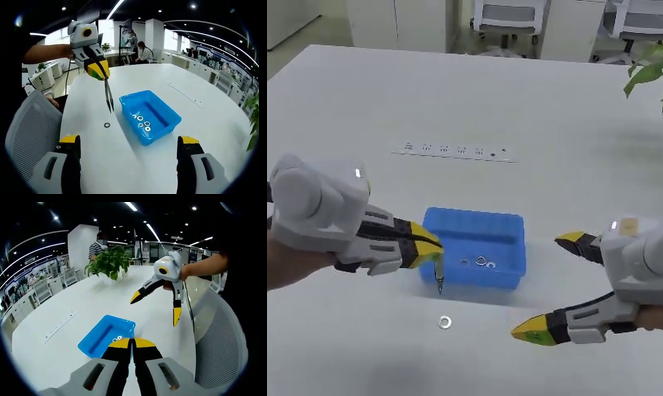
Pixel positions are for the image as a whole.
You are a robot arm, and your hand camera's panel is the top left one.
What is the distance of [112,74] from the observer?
0.601 m

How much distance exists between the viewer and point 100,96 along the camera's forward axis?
36.9 centimetres

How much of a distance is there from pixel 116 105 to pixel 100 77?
0.173 metres

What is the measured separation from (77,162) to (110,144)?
0.155 m

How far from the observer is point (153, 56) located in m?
2.121

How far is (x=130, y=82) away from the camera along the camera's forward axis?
0.489m

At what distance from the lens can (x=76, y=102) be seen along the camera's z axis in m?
0.329

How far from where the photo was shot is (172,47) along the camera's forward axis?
13.594ft

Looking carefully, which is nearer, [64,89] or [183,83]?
[183,83]

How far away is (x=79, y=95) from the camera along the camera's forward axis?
1.231 ft

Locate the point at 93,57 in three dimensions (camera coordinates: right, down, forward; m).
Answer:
(-0.091, -0.106, 0.185)

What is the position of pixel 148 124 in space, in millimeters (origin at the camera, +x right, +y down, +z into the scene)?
(57, 78, 247)

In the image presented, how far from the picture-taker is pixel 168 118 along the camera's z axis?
23.7 centimetres

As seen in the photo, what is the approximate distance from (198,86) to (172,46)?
5.310 m

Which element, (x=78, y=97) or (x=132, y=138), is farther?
(x=78, y=97)

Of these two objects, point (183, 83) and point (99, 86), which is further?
point (183, 83)

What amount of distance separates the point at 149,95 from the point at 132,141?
0.586ft
